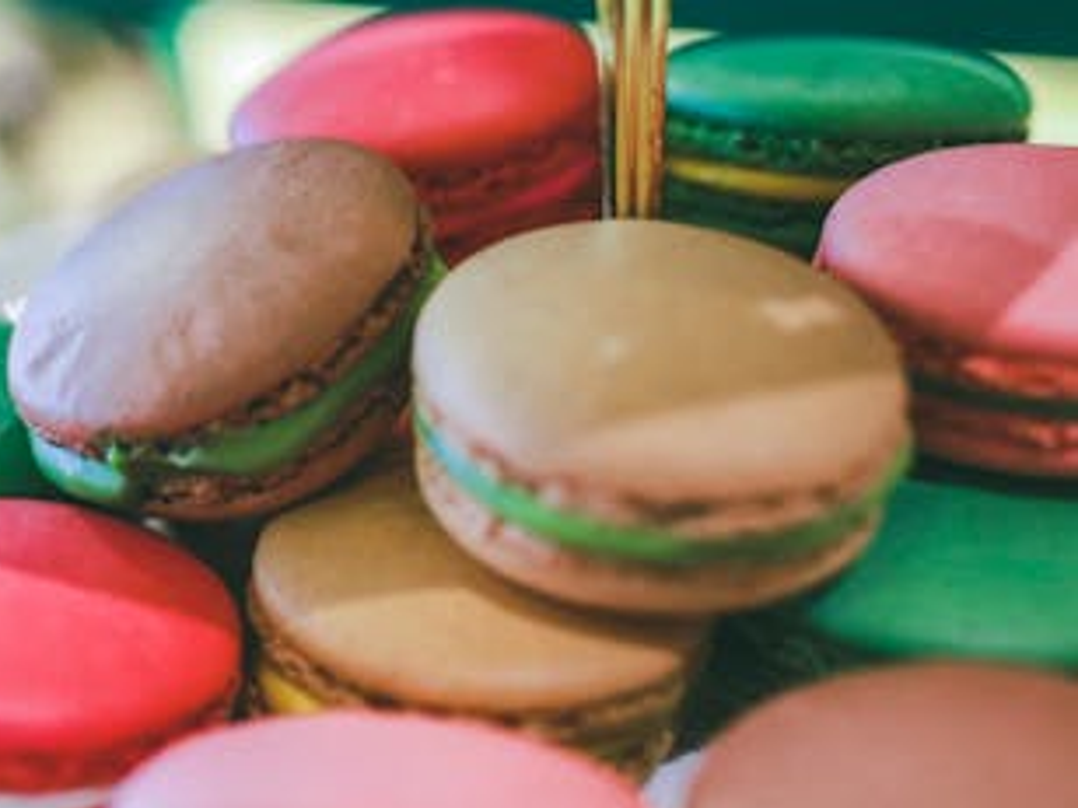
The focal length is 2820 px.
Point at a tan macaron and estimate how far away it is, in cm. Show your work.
Position in the image: (656, 417)
Opposite edges: (418, 383), (904, 452)
Apparent size = sqrt((904 - 418)**2 + (452 - 383)**2) = 491 px
True size ~ 4.4 cm
Distance = focal length * true size / apparent size = 2820 * 4.4 / 491 = 25.3 cm
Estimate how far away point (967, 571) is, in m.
0.265
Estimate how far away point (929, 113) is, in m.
0.299
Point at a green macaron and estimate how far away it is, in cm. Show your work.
Position in the image: (817, 124)
Opposite edges: (666, 155), (1020, 82)
Apparent size = sqrt((1020 - 666)**2 + (155 - 82)**2) = 361 px
True size ~ 3.9 cm
Distance = focal length * true size / apparent size = 2820 * 3.9 / 361 = 30.5 cm
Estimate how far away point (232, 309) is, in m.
0.273
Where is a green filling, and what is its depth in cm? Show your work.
Position in the image: (649, 536)
Opposite edges: (453, 480), (873, 512)
Apparent size = sqrt((873 - 453)**2 + (512 - 480)**2) = 421 px
True size ~ 3.8 cm
Distance = focal length * true size / apparent size = 2820 * 3.8 / 421 = 25.5 cm
